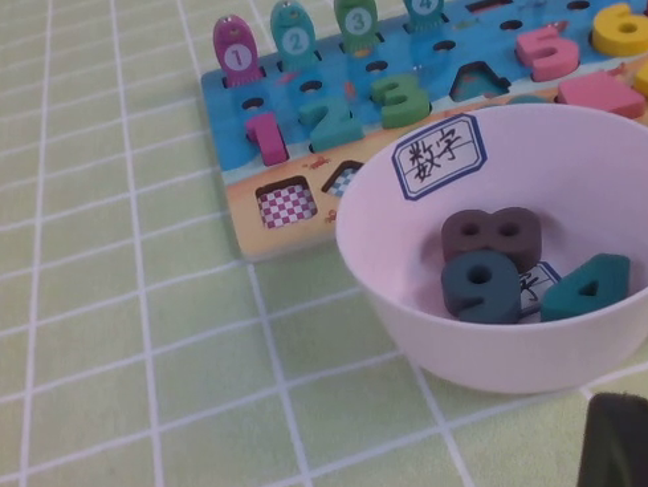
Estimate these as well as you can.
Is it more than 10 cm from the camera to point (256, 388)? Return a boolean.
True
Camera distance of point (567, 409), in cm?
27.0 cm
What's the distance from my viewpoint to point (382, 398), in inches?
11.5 in
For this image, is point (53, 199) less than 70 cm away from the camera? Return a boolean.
True
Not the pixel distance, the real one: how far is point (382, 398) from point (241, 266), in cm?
10.6 cm
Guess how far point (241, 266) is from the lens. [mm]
367 mm
